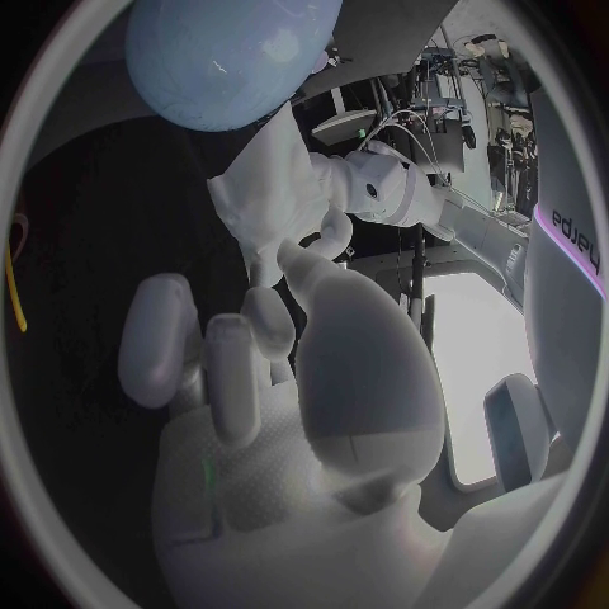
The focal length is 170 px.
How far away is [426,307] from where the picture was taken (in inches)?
19.24

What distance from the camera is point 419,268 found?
564 mm

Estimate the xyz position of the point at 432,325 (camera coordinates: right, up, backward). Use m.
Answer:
(0.422, -0.054, -0.449)

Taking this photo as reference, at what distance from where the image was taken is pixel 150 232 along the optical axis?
1.294 ft

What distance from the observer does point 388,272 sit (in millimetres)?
2346

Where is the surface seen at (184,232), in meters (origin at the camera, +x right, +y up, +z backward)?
(-0.423, 0.210, -0.520)

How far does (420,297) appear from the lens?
20.68 inches

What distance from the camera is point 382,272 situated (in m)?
2.40

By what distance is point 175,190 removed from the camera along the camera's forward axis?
0.47 metres

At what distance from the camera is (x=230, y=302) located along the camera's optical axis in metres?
0.73

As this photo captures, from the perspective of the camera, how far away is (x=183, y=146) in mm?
467

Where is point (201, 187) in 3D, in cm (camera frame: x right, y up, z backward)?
(-41.0, 38.9, -57.4)
